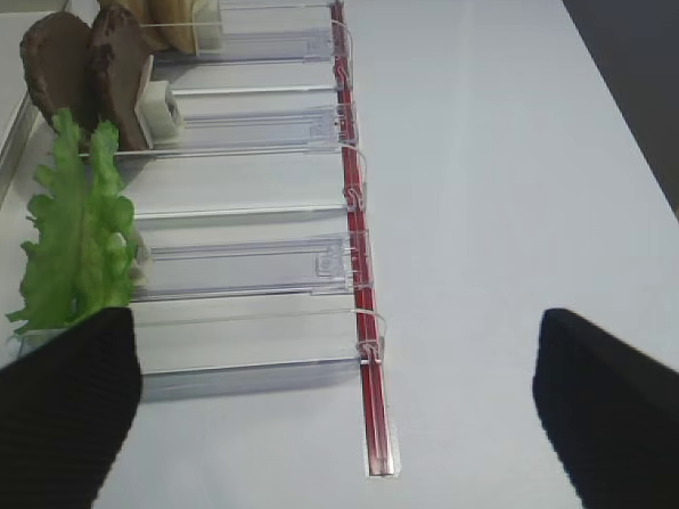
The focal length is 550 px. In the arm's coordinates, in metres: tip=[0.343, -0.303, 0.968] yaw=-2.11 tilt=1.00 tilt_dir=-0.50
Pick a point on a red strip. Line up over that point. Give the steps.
Red strip: at (373, 375)
Where the gripper would land: (361, 486)
Error right in the image: about 0.008 m
Error up in the image: about 0.053 m
Image right, in the arm's axes = (cos(yaw), sin(yaw)) = (cos(-2.11), sin(-2.11)) = (-0.513, -0.858)
Image up, in the arm's axes = (-sin(yaw), cos(yaw)) = (0.858, -0.513)
Move = error right * image right + error up * image up = 0.008 * (-0.513, -0.858) + 0.053 * (0.858, -0.513) = (0.041, -0.034) m
Goal = tip + move = (0.343, -0.303) + (0.041, -0.034) = (0.384, -0.337) m
Length of the move = sqrt(0.041^2 + (-0.034)^2) = 0.053 m
Lined up to begin with (within 0.02 m)? 0.053 >= 0.02, so no
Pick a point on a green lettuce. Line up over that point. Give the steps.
Green lettuce: at (79, 265)
Where the gripper would land: (361, 486)
Error right in the image: about -0.125 m
Error up in the image: about 0.082 m
Image right, in the arm's axes = (cos(yaw), sin(yaw)) = (cos(-2.11), sin(-2.11)) = (-0.513, -0.858)
Image up, in the arm's axes = (-sin(yaw), cos(yaw)) = (0.858, -0.513)
Move = error right * image right + error up * image up = -0.125 * (-0.513, -0.858) + 0.082 * (0.858, -0.513) = (0.134, 0.065) m
Goal = tip + move = (0.343, -0.303) + (0.134, 0.065) = (0.477, -0.238) m
Length of the move = sqrt(0.134^2 + 0.065^2) = 0.149 m
Lined up to begin with (within 0.02 m)? 0.149 >= 0.02, so no
